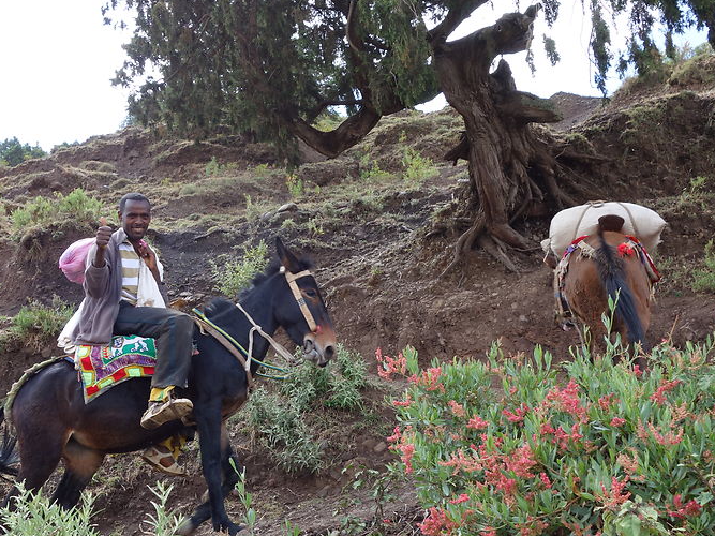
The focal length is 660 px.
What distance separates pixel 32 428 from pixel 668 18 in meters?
8.34

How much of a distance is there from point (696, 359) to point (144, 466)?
5.67m

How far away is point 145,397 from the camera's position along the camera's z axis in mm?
4680

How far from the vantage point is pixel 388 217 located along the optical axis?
42.3ft

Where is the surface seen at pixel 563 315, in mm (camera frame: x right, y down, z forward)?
(2030, 482, 6776)

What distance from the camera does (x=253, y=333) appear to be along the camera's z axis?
4.96m

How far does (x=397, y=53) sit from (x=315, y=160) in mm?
11873

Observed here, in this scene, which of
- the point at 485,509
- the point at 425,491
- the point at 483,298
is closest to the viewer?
the point at 485,509

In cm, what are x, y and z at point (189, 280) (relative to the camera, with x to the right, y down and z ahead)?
(-290, 21, 1124)

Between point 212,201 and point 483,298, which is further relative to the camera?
point 212,201

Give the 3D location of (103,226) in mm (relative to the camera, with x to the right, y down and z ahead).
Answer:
(-1708, -278, 4362)

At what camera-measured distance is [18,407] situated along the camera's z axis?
462cm

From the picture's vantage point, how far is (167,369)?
175 inches

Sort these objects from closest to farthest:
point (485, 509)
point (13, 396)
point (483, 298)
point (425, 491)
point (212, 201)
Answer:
point (485, 509)
point (425, 491)
point (13, 396)
point (483, 298)
point (212, 201)

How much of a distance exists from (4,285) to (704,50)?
664 inches

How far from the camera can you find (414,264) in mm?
10811

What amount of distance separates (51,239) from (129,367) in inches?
300

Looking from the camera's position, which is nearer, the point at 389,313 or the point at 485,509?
the point at 485,509

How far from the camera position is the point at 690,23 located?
8680 millimetres

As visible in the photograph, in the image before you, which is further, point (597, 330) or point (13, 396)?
point (597, 330)

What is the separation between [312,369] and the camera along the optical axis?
7.27 m

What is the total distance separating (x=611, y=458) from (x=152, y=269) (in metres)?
3.68

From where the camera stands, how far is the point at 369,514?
4.39m
